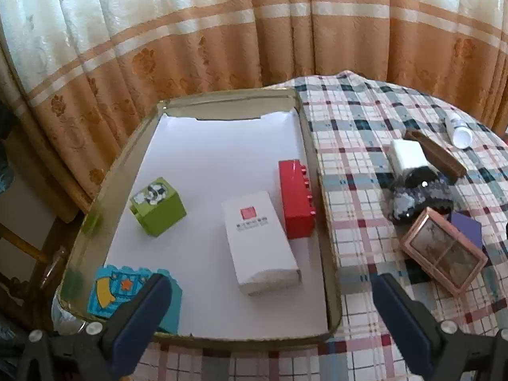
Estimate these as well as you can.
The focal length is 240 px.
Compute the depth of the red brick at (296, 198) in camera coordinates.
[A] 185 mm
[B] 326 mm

A

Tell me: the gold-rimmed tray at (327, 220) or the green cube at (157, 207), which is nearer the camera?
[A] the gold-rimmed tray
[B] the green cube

A

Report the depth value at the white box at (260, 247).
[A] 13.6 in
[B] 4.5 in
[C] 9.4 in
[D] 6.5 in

D

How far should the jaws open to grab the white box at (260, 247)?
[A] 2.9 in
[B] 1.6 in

B

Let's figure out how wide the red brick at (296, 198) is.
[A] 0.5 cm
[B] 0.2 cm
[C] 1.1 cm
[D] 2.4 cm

D

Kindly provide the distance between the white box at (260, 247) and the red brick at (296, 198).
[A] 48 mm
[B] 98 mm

A

